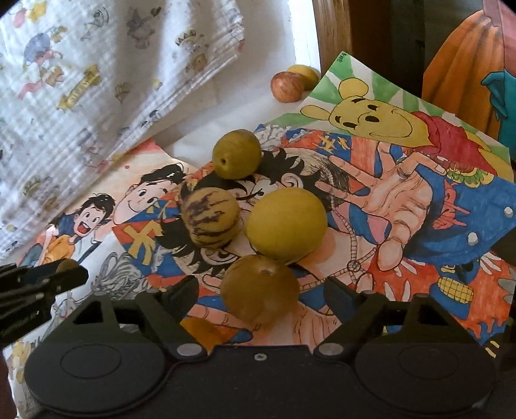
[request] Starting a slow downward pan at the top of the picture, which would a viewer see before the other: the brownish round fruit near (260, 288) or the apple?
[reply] the apple
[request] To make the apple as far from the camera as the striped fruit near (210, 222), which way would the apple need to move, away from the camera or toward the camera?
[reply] toward the camera
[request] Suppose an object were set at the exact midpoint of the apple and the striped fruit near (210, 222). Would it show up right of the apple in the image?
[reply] no
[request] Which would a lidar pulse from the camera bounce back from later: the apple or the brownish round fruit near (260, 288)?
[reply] the apple
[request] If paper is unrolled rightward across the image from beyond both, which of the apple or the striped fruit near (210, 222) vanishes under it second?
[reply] the apple
